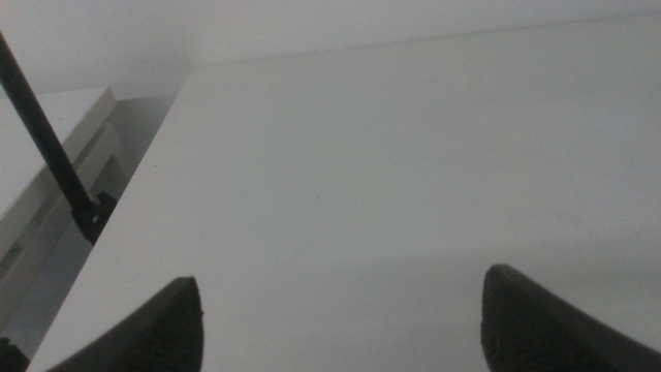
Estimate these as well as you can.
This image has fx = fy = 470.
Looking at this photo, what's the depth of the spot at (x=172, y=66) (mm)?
634 millimetres

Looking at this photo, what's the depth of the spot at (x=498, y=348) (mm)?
109 millimetres

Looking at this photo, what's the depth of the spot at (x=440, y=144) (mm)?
407 millimetres

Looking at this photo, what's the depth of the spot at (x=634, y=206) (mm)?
313 millimetres

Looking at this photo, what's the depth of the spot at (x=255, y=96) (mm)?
549 millimetres

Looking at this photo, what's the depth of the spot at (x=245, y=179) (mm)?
407 millimetres

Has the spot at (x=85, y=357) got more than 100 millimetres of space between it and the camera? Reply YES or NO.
NO

